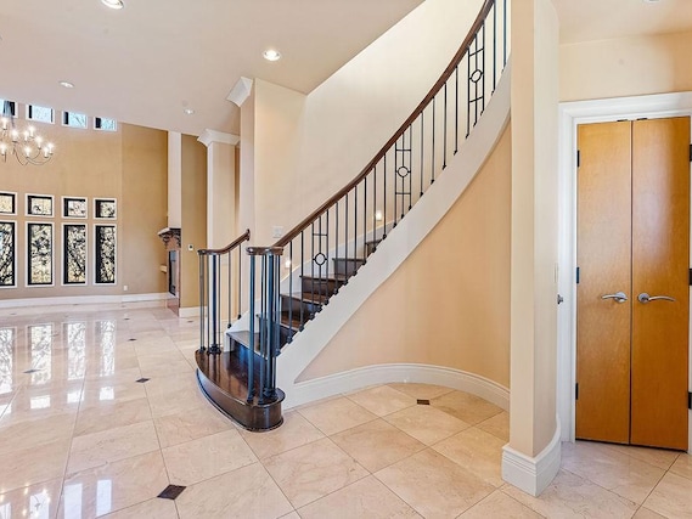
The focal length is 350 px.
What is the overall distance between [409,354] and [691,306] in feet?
6.89

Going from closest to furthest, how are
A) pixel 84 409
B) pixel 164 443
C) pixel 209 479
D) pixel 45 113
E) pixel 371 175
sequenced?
pixel 209 479, pixel 164 443, pixel 84 409, pixel 371 175, pixel 45 113

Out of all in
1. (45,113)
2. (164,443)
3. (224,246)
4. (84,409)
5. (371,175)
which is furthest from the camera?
(45,113)

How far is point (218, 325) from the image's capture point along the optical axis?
4822 millimetres

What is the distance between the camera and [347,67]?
4722 millimetres

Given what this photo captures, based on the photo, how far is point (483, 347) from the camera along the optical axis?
303cm

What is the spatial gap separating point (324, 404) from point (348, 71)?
4145 mm

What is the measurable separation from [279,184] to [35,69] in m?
2.80

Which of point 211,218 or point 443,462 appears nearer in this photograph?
point 443,462

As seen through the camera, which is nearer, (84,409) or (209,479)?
(209,479)

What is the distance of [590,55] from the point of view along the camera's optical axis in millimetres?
2288

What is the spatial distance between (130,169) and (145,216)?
1286 mm

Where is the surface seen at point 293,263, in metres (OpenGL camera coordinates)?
(-0.63, -0.04, -4.25)

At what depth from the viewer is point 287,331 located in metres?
3.27

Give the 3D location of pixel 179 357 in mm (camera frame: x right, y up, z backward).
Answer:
(-2049, -1211, -4331)

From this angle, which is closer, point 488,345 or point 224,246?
point 488,345

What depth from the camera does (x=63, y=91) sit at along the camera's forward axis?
4275 millimetres

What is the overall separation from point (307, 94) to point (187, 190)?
408cm

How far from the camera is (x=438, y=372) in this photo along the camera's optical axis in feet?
11.1

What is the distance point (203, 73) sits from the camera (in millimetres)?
3836

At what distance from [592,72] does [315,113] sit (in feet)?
9.78

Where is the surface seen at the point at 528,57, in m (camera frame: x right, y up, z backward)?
(0.97, 1.07, -1.86)

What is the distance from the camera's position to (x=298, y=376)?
9.71 feet
